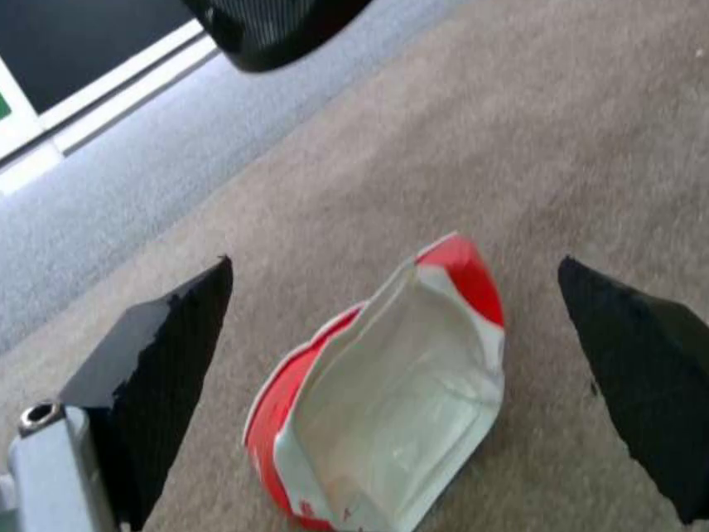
relative depth pixel <480, 90> wrt pixel <360, 268>: 135 mm
d_depth(pixel <479, 341>, pixel <624, 392>): 85 mm
pixel <614, 337> z distance from camera: 97 mm
pixel <493, 213> → pixel <490, 331> length: 153 mm
distance from camera to pixel <493, 213>: 312 mm
pixel <490, 331> depth: 177 mm
